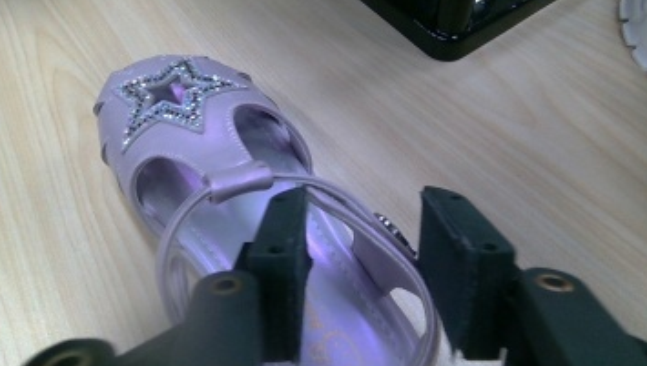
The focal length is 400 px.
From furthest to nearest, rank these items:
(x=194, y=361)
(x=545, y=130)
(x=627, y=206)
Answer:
(x=545, y=130), (x=627, y=206), (x=194, y=361)

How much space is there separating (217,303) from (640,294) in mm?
156

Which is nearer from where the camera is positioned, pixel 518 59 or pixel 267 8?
pixel 518 59

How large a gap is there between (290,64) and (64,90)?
0.124 m

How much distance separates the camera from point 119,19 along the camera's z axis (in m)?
0.244

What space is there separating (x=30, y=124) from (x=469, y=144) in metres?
0.219

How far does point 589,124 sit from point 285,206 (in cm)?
15.9

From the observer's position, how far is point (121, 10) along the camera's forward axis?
248 mm

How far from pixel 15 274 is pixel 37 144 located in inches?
2.70

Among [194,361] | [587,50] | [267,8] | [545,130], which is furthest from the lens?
[267,8]

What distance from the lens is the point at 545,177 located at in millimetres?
168

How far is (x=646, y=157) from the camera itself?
0.168 metres

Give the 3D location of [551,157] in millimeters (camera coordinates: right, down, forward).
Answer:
(100, -11, 172)

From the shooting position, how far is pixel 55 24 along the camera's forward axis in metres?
0.246

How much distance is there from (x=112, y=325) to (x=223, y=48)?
151 mm

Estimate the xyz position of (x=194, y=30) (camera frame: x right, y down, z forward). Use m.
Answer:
(-0.075, -0.089, 0.233)

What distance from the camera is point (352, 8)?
0.756 feet

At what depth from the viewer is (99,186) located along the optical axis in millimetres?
183

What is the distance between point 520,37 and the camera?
0.685 ft

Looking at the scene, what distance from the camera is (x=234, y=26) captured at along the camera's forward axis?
0.231m

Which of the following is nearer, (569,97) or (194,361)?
(194,361)

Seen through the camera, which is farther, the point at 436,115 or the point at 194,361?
the point at 436,115

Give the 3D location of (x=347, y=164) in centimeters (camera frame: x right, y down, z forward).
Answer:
(1.1, -0.8, 17.9)
